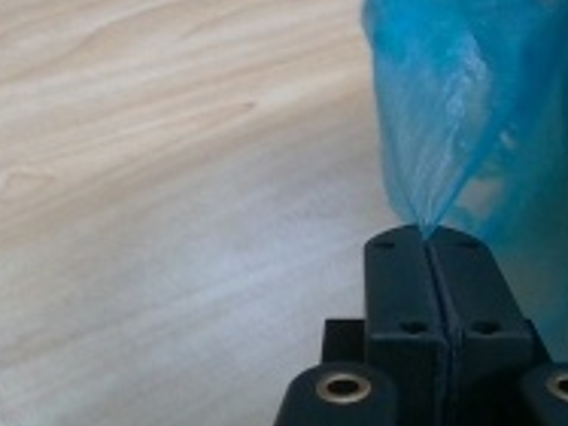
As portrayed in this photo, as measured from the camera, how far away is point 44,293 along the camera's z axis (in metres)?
0.225

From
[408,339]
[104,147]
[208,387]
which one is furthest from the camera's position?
[104,147]

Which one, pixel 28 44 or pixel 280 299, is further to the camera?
pixel 28 44

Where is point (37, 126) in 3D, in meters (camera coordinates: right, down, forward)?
(-0.092, -0.032, 0.264)

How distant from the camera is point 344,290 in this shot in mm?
251

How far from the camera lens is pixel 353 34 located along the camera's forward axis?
1.125ft

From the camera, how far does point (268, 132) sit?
11.41 inches

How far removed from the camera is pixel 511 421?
2.86 inches

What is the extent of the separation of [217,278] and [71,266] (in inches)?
1.94

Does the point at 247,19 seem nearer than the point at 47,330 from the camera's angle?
No

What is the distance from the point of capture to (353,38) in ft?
1.118

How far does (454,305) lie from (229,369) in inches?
5.80

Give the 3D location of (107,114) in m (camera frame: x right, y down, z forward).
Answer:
(-0.069, -0.039, 0.276)

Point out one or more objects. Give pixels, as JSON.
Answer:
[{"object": "blue bag", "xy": [444, 92]}]

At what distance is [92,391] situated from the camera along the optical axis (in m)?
0.209

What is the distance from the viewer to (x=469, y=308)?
3.38 inches

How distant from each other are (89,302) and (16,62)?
11.3 centimetres

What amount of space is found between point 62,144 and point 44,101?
0.022m
